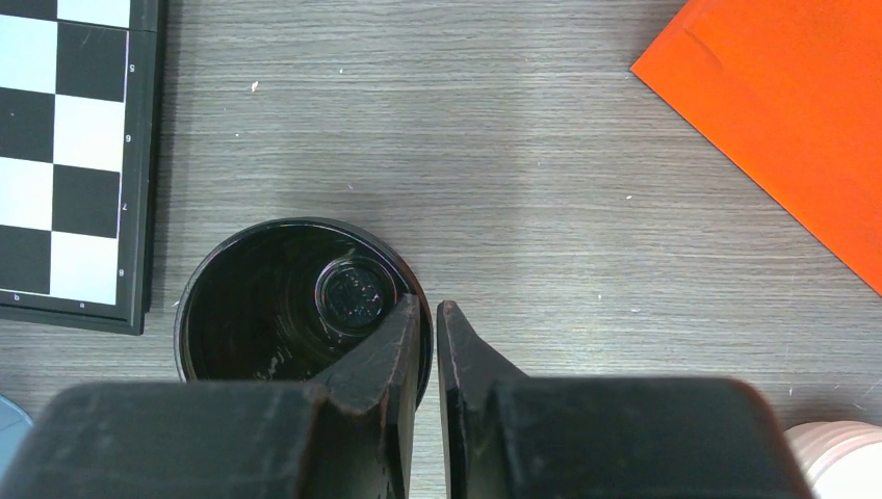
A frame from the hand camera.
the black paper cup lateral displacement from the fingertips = 55 millimetres left
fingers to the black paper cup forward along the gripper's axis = 32 millimetres
